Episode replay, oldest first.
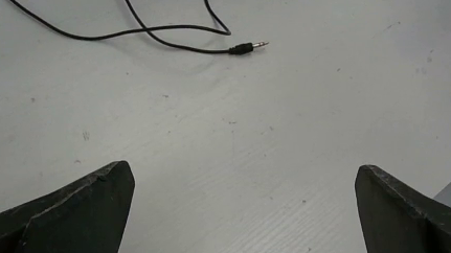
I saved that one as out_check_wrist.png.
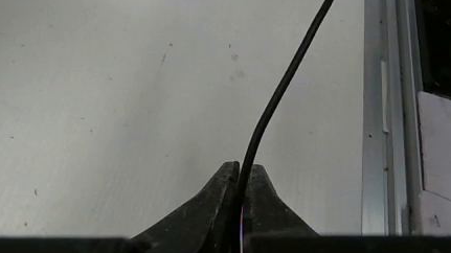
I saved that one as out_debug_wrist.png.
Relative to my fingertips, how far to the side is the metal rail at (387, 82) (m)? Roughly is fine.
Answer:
Right by 0.11 m
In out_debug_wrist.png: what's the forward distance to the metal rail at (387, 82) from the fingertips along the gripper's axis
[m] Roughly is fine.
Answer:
Approximately 0.17 m
